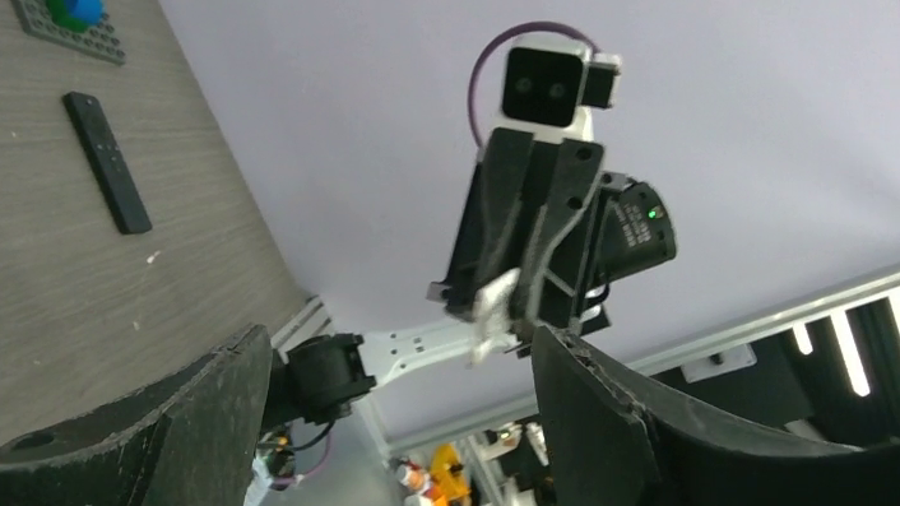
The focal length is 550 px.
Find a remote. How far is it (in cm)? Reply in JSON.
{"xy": [80, 103], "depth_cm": 54.7}
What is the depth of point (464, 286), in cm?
27.5
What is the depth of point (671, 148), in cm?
79.1
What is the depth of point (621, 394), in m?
0.093
